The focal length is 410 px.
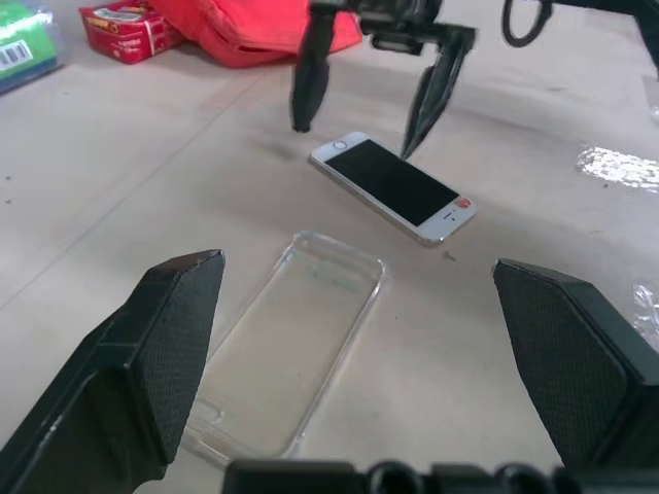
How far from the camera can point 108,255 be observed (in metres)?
0.228

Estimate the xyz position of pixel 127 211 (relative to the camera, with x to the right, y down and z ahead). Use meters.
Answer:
(-0.126, -0.023, 0.253)

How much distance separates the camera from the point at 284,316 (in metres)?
0.205

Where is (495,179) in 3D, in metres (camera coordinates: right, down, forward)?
(0.120, -0.049, 0.290)

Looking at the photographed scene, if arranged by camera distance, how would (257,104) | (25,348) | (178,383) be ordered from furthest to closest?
(257,104) → (25,348) → (178,383)

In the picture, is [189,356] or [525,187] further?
[525,187]

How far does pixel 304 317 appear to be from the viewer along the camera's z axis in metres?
0.205

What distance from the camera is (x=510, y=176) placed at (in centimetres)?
29.4

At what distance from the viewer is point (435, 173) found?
0.963 ft

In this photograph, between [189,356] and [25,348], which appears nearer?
[189,356]

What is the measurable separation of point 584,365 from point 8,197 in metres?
0.319

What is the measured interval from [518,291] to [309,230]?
6.60 inches

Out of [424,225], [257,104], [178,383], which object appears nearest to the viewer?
[178,383]

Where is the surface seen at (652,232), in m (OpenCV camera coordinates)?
(0.215, -0.011, 0.265)

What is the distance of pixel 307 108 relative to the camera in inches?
11.21

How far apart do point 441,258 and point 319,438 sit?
4.81 inches

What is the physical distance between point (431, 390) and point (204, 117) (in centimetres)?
26.9

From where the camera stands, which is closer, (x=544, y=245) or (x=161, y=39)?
(x=544, y=245)

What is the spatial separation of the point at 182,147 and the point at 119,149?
1.78 inches

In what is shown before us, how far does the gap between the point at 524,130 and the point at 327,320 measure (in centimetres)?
25.2

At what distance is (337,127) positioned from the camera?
1.070 ft

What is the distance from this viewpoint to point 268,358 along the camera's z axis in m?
0.189

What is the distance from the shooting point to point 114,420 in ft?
0.199
